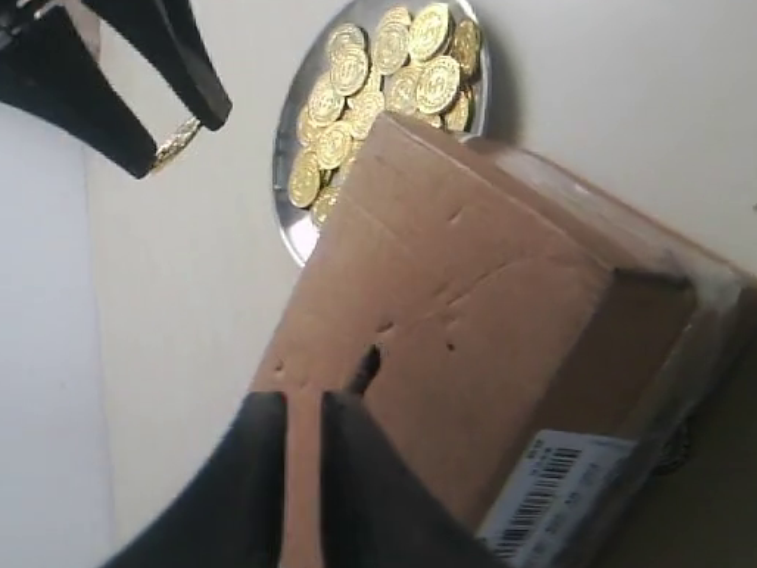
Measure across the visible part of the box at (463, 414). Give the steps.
Real size ≈ 15.0 cm
Endpoints: (281, 318), (605, 489)
Size in the image = √((605 - 281)² + (489 - 318)²) = 366 px
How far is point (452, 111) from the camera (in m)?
0.41
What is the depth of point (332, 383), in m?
0.31
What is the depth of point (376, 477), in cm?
9.1
